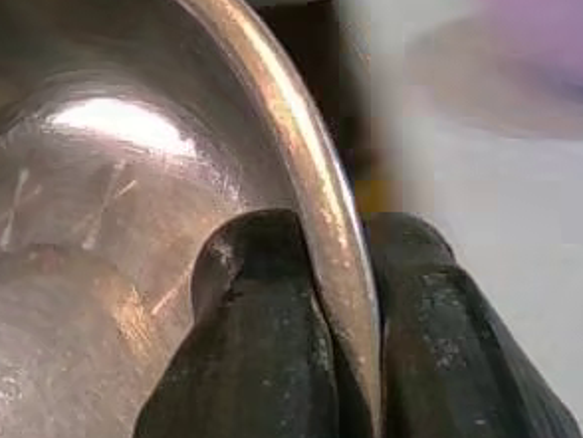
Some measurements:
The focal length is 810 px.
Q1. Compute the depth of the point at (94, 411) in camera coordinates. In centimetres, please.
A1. 13.1 cm.

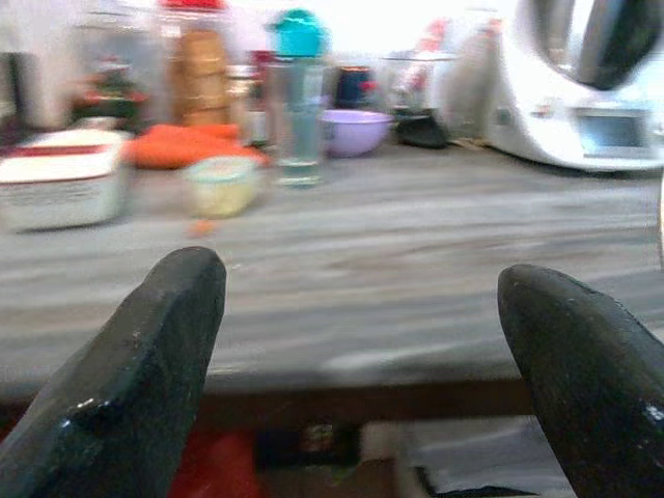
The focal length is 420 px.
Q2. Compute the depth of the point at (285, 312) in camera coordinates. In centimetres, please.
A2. 27.2 cm.

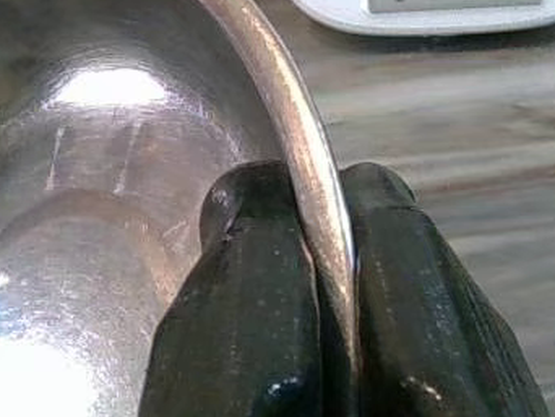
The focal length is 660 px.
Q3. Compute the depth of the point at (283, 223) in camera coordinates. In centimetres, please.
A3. 7.6 cm.

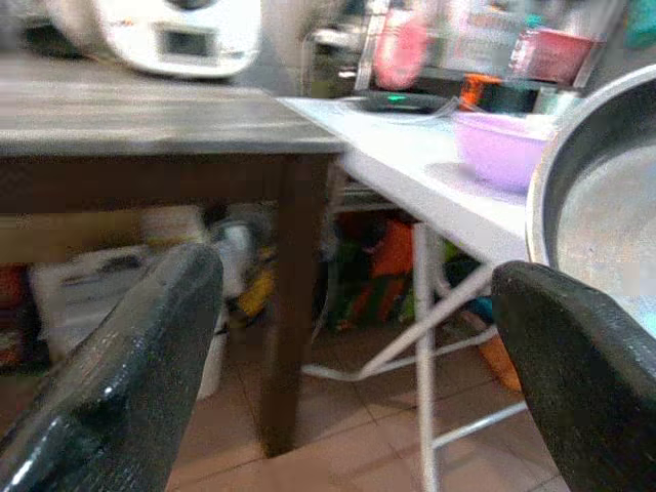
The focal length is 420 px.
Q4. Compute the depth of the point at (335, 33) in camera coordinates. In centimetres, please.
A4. 88.2 cm.

